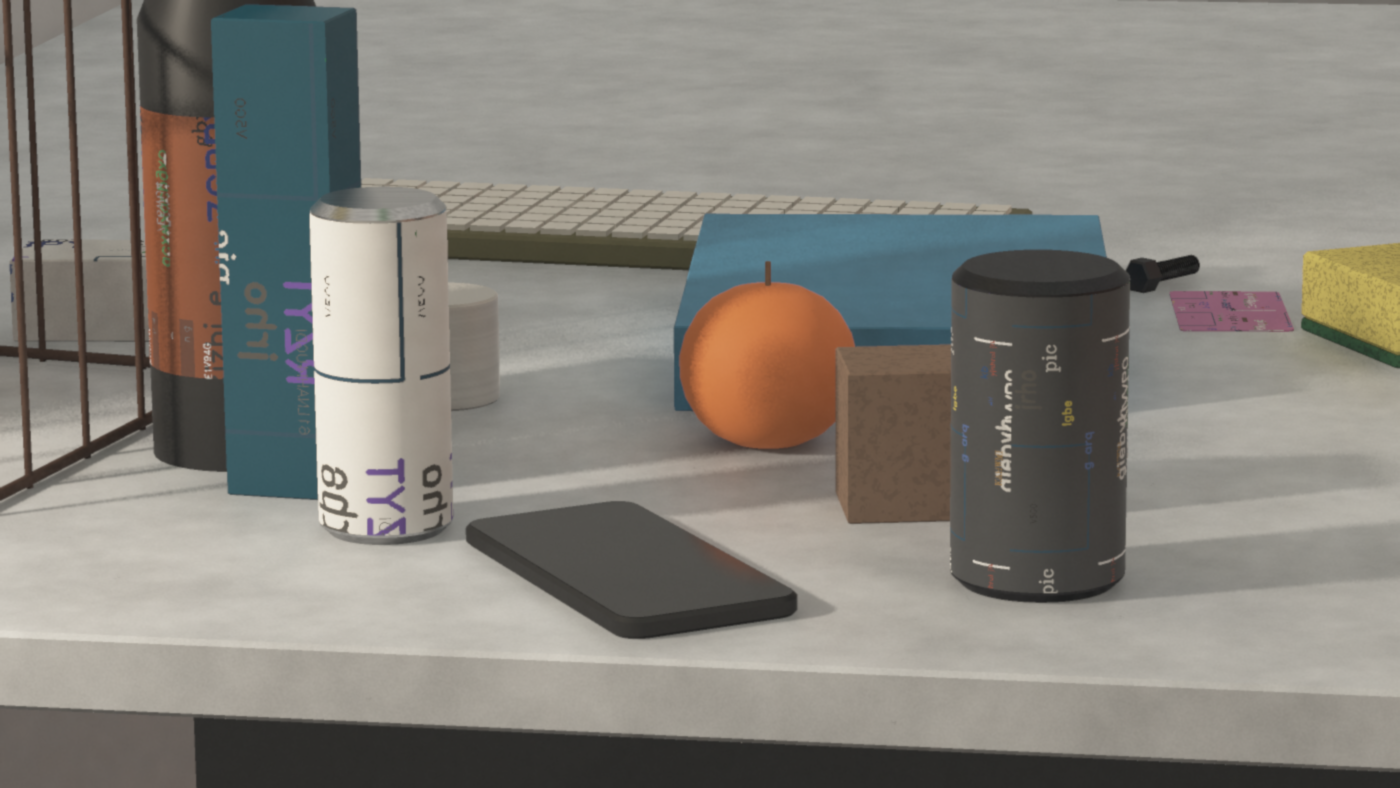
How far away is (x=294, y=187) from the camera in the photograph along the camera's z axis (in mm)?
1692

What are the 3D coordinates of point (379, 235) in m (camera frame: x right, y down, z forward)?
(-0.123, -0.061, 1.623)

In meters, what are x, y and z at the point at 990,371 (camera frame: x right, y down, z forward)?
(0.107, -0.008, 1.554)

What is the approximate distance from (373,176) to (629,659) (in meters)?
0.936

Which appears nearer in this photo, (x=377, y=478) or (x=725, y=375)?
(x=377, y=478)

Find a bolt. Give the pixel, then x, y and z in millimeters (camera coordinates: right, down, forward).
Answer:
(1159, 271), at (227, -61, 2091)

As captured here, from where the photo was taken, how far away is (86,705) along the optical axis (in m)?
1.548

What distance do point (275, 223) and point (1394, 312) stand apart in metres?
0.538

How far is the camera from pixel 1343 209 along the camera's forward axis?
2.292 metres

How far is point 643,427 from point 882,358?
177mm

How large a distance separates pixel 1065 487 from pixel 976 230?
506mm

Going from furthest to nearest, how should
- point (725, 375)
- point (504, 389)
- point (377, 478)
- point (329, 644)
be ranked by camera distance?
1. point (504, 389)
2. point (725, 375)
3. point (377, 478)
4. point (329, 644)

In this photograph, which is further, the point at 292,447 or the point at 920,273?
the point at 920,273

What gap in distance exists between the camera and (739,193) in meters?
2.349

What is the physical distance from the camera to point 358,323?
1632 millimetres

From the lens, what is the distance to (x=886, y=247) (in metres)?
2.015

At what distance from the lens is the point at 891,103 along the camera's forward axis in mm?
2629

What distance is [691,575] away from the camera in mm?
1582

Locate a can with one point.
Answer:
[1039, 424]
